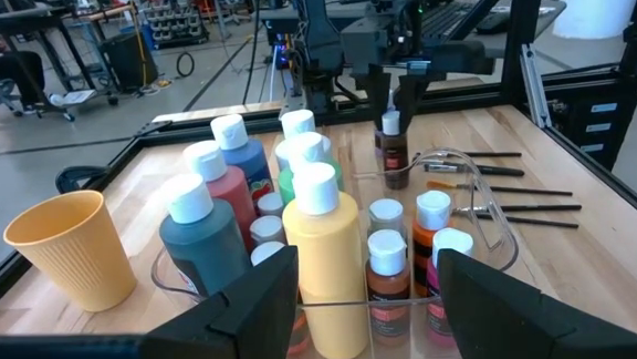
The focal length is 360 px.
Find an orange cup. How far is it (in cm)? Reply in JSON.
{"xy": [71, 246], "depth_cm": 31.1}
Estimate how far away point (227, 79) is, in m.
3.926
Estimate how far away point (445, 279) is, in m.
0.100
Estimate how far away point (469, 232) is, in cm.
40.3
